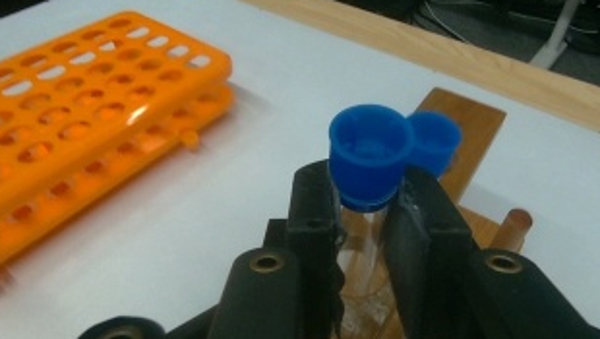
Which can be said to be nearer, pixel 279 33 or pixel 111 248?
pixel 111 248

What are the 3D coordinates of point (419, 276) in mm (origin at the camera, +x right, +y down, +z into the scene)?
(21, 19, 74)

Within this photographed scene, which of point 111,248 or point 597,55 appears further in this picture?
point 597,55

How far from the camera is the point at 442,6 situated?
182.7 cm

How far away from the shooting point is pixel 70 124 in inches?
9.71

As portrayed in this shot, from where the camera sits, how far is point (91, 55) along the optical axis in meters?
0.303

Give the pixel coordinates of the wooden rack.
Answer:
(469, 134)

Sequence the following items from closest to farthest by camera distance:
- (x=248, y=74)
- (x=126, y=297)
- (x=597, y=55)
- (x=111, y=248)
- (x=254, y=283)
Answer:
1. (x=254, y=283)
2. (x=126, y=297)
3. (x=111, y=248)
4. (x=248, y=74)
5. (x=597, y=55)

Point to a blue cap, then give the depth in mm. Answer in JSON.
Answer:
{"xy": [370, 152], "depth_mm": 74}

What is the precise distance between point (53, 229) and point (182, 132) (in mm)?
95

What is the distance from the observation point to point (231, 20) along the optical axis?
42.9cm

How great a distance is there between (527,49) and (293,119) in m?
1.597

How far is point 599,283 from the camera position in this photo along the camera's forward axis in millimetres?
215

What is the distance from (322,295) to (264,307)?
0.064 feet

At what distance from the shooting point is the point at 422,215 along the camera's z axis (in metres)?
0.075

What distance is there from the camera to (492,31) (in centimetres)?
166.8

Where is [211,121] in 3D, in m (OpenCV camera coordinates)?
(-0.061, -0.034, 0.299)

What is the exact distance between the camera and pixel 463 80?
0.382 m

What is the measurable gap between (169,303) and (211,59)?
6.30 inches
